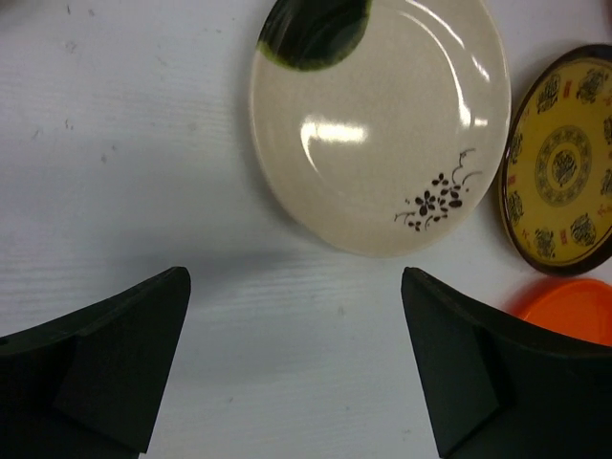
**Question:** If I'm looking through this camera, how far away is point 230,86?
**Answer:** Approx. 17.2 cm

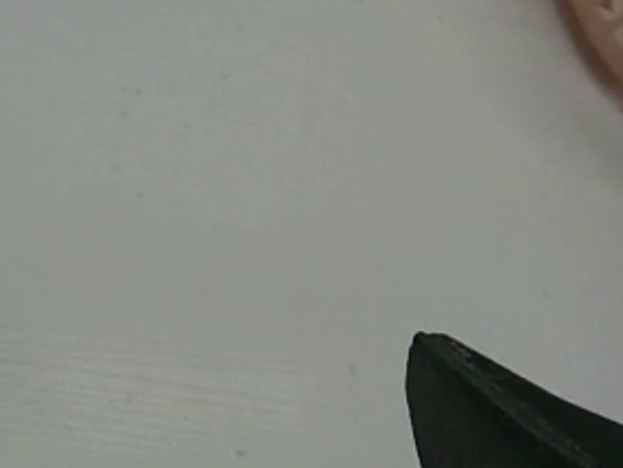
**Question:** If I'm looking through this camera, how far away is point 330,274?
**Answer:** Approx. 46.1 cm

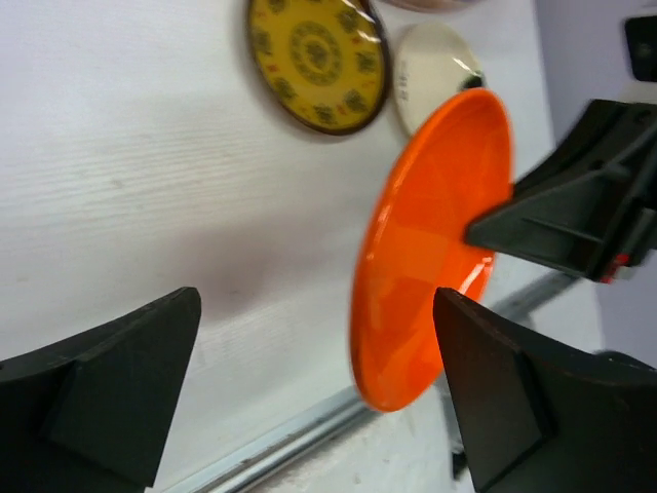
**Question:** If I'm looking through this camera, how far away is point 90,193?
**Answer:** Approx. 24.7 cm

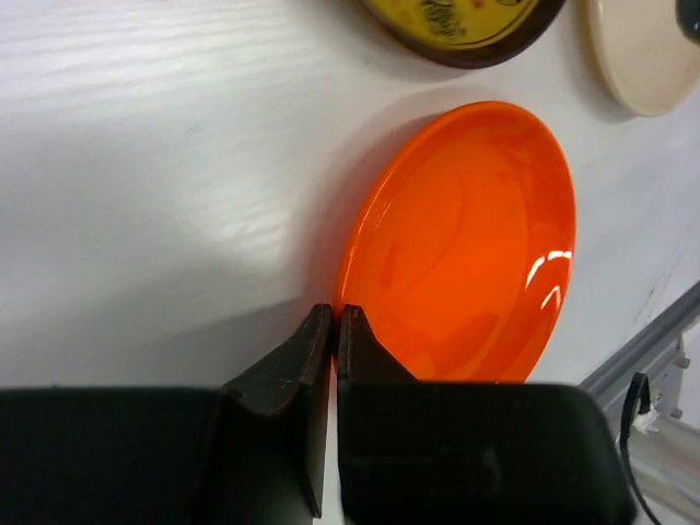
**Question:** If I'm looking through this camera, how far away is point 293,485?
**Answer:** Approx. 7.6 cm

